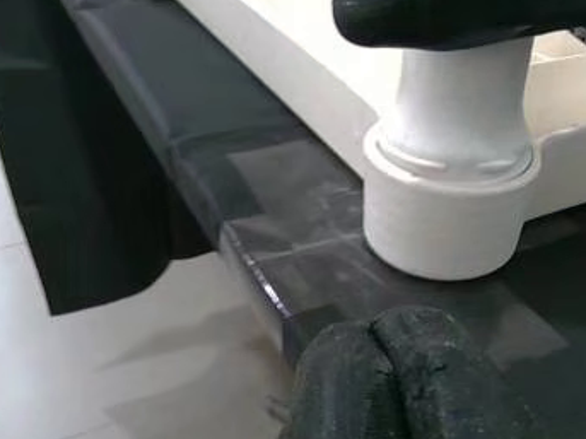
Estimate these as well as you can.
1. What's the distance between the spot at pixel (77, 407) and the spot at pixel (395, 149)?
(1) 38.8 centimetres
(2) 83.4 centimetres
(3) 18.1 centimetres
(2) 83.4 centimetres
2. Is it more than 10 centimetres from the camera to the spot at pixel (545, 402)?
(1) Yes
(2) No
(1) Yes
3. quick check: the spot at pixel (243, 236) or the spot at pixel (77, 407) closer to cam?
(1) the spot at pixel (243, 236)
(2) the spot at pixel (77, 407)
(1) the spot at pixel (243, 236)
